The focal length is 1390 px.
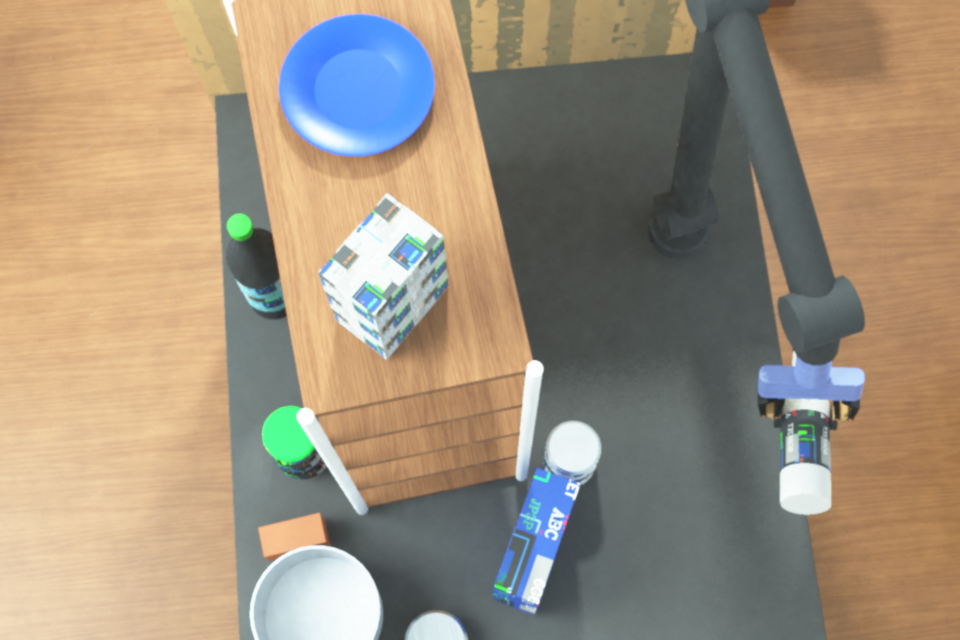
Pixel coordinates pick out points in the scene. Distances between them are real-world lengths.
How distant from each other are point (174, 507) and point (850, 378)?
1.486 meters

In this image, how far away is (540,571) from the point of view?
1.751 m

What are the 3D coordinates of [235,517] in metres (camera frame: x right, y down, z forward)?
(-0.344, 0.278, 1.961)

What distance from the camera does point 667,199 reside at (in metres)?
1.957

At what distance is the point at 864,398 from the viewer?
8.959ft

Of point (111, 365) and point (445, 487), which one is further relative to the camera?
point (111, 365)

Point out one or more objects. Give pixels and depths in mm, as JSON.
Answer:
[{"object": "can", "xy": [572, 451], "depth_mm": 1872}, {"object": "box", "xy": [535, 541], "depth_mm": 1761}]

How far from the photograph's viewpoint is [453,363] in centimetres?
137.7

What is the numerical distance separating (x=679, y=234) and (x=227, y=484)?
1145 millimetres

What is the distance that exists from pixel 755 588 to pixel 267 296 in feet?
2.586

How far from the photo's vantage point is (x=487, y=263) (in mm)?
1405

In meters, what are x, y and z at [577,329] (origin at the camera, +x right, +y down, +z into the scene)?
(0.142, 0.014, 2.033)

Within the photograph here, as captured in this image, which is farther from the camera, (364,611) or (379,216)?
(364,611)

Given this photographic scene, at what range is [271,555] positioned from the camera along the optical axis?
74.54 inches

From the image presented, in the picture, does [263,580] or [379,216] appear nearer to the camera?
[379,216]

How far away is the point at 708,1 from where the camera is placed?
58.29 inches

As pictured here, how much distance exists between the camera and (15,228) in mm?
2842

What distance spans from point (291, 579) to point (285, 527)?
3.27 inches
